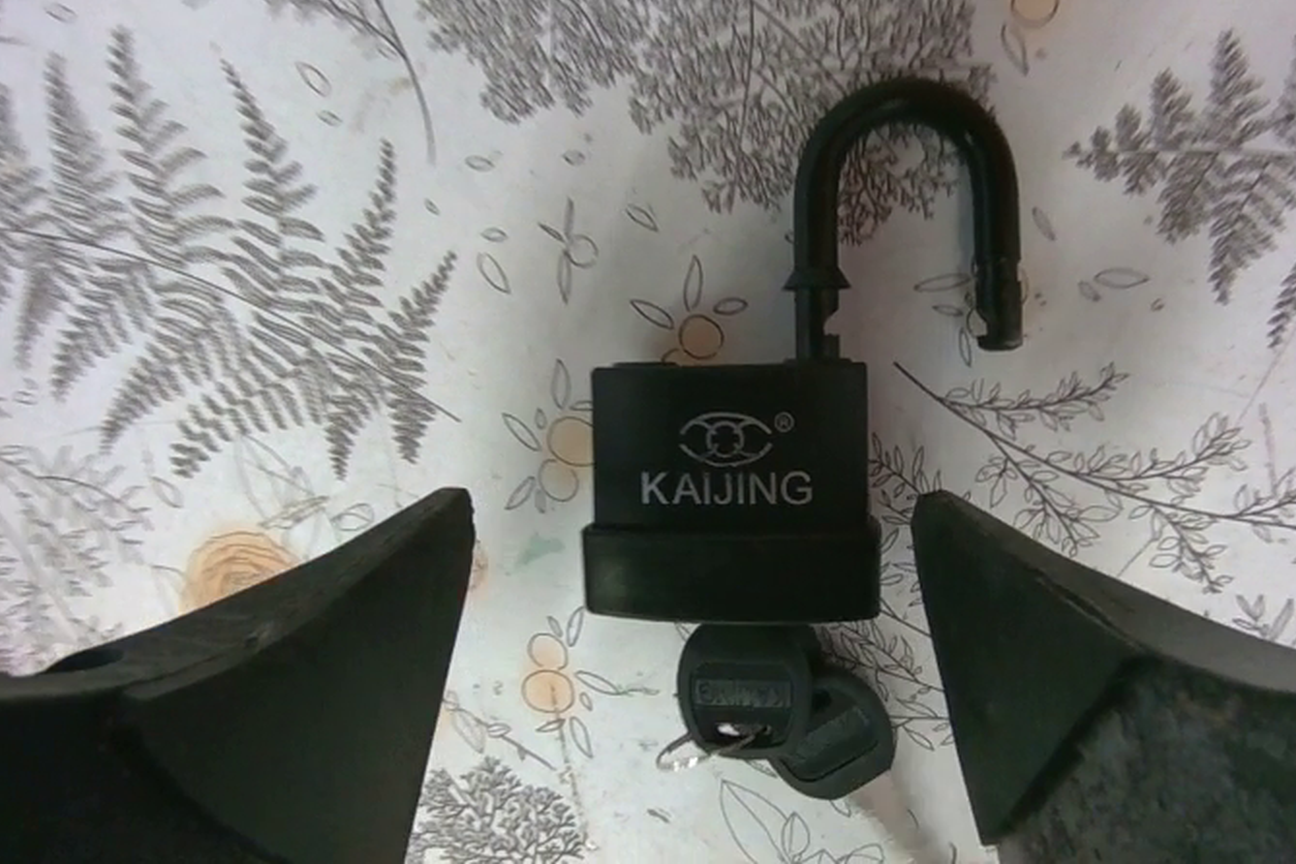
**Grasp planning: width of the black key located at [841, 756]?**
2.0 cm

**The black key located at [841, 756] — depth?**
17.5 cm

**How far back from the lens is the shackle located at [909, 99]?**
15.8 cm

